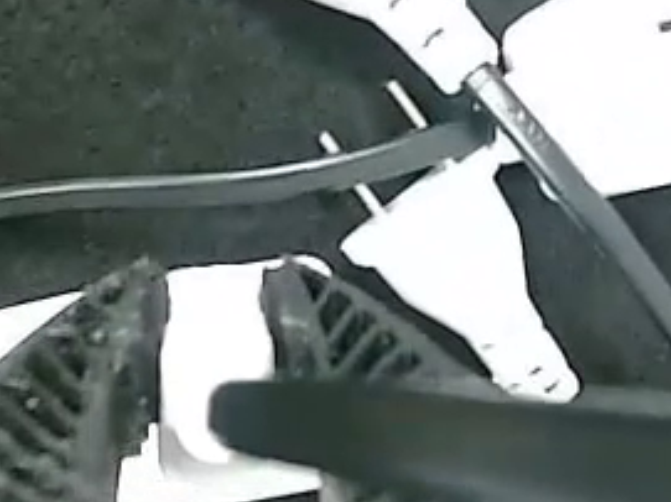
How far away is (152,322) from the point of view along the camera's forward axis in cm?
12.4

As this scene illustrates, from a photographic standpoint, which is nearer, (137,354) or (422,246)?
(137,354)

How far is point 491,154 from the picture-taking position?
0.510ft

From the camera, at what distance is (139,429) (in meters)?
0.116

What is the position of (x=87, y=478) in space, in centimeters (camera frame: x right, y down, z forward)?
(-2.2, 2.0, 10.0)

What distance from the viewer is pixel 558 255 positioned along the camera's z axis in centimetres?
16.8

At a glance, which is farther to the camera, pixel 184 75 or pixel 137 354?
pixel 184 75

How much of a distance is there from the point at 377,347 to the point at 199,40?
0.202 ft

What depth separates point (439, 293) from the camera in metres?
0.156

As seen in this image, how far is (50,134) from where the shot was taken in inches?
6.16

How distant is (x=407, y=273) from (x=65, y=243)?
4.8 cm

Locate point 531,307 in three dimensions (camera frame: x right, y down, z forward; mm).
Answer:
(28, 8, 161)

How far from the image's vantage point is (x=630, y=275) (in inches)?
6.10

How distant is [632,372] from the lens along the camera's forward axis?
0.558ft

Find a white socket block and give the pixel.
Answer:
(196, 426)
